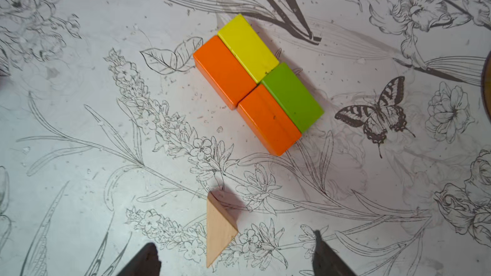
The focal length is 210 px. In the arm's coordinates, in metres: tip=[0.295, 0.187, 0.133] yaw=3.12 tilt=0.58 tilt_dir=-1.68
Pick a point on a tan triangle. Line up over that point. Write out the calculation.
Tan triangle: pixel (222, 230)
Where the gripper would land: (229, 201)
Offset right in the image ≈ -0.007 m
Offset up in the image ≈ -0.018 m
Image right, in the arm's axes = (cos(yaw), sin(yaw)) = (cos(3.12), sin(3.12)) = (-1.000, 0.022)
Image up, in the arm's axes = (-sin(yaw), cos(yaw)) = (-0.022, -1.000)
Move = offset right * image right + offset up * image up = -0.007 * (-1.000, 0.022) + (-0.018) * (-0.022, -1.000) = (0.007, 0.018) m
Target = tip + move = (0.295, 0.187) + (0.007, 0.018) = (0.302, 0.205) m
Length of the move = sqrt(0.007^2 + 0.018^2) = 0.019 m
Lined up to begin with (within 0.02 m)? 0.019 < 0.02, so yes
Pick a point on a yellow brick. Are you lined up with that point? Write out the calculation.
Yellow brick: pixel (237, 34)
Where the gripper would land: (229, 201)
Offset right in the image ≈ 0.005 m
Offset up in the image ≈ 0.151 m
Image right, in the arm's axes = (cos(yaw), sin(yaw)) = (cos(3.12), sin(3.12)) = (-1.000, 0.022)
Image up, in the arm's axes = (-sin(yaw), cos(yaw)) = (-0.022, -1.000)
Move = offset right * image right + offset up * image up = 0.005 * (-1.000, 0.022) + 0.151 * (-0.022, -1.000) = (-0.008, -0.151) m
Target = tip + move = (0.295, 0.187) + (-0.008, -0.151) = (0.287, 0.036) m
Length of the move = sqrt((-0.008)^2 + (-0.151)^2) = 0.151 m
Lined up (within 0.02 m)? 0.151 >= 0.02, so no
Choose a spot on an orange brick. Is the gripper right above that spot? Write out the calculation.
Orange brick: pixel (276, 132)
Where the gripper would land: (229, 201)
Offset right in the image ≈ 0.043 m
Offset up in the image ≈ 0.065 m
Image right, in the arm's axes = (cos(yaw), sin(yaw)) = (cos(3.12), sin(3.12)) = (-1.000, 0.022)
Image up, in the arm's axes = (-sin(yaw), cos(yaw)) = (-0.022, -1.000)
Move = offset right * image right + offset up * image up = 0.043 * (-1.000, 0.022) + 0.065 * (-0.022, -1.000) = (-0.044, -0.064) m
Target = tip + move = (0.295, 0.187) + (-0.044, -0.064) = (0.251, 0.123) m
Length of the move = sqrt((-0.044)^2 + (-0.064)^2) = 0.078 m
Lined up (within 0.02 m)? 0.078 >= 0.02, so no
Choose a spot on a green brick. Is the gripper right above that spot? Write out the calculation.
Green brick: pixel (285, 86)
Where the gripper would land: (229, 201)
Offset right in the image ≈ 0.051 m
Offset up in the image ≈ 0.105 m
Image right, in the arm's axes = (cos(yaw), sin(yaw)) = (cos(3.12), sin(3.12)) = (-1.000, 0.022)
Image up, in the arm's axes = (-sin(yaw), cos(yaw)) = (-0.022, -1.000)
Move = offset right * image right + offset up * image up = 0.051 * (-1.000, 0.022) + 0.105 * (-0.022, -1.000) = (-0.053, -0.104) m
Target = tip + move = (0.295, 0.187) + (-0.053, -0.104) = (0.242, 0.083) m
Length of the move = sqrt((-0.053)^2 + (-0.104)^2) = 0.117 m
Lined up (within 0.02 m)? 0.117 >= 0.02, so no
